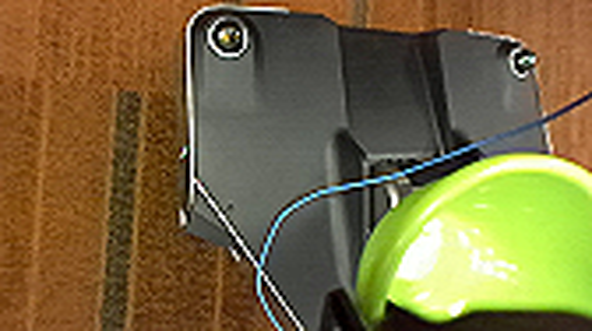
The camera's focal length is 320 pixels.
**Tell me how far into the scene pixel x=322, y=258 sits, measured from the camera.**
43.1 cm from the camera.

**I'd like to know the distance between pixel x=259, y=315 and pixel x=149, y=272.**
Approximately 25.8 cm.

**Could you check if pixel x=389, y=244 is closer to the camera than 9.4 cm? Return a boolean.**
False

